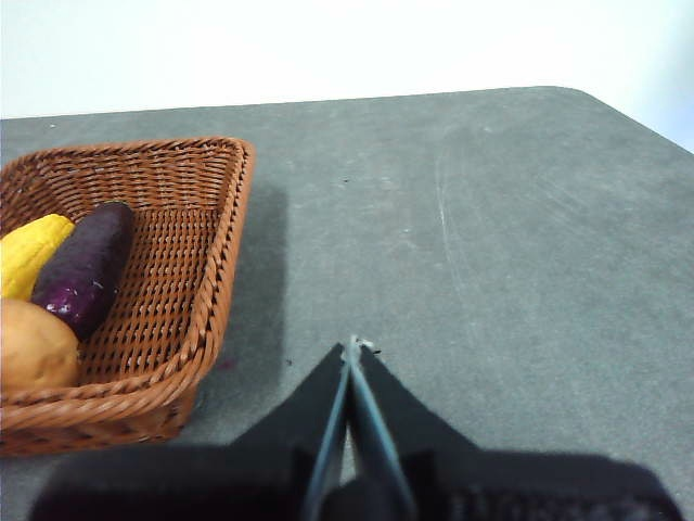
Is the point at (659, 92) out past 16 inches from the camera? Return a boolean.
True
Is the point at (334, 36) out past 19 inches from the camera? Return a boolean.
True
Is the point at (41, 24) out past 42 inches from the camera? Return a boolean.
False
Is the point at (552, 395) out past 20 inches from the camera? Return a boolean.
False
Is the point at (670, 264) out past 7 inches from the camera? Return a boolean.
True
